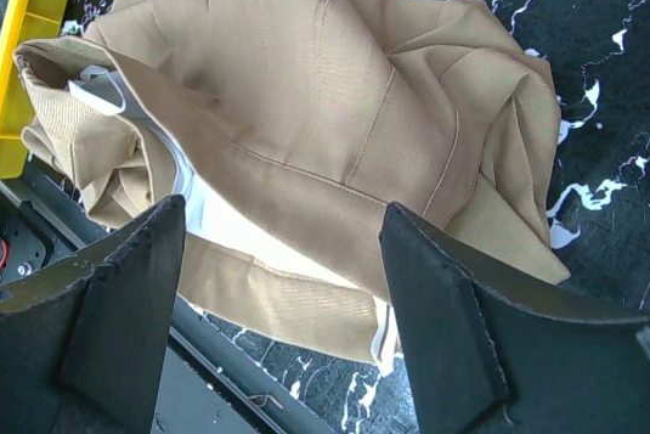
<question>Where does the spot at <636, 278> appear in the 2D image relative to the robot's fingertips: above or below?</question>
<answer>below</answer>
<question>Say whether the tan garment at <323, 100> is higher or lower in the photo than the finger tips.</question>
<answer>higher</answer>
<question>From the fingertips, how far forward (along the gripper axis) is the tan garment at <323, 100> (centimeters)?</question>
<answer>10.9 cm</answer>
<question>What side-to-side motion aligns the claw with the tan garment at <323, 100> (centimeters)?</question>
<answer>2.4 cm right</answer>
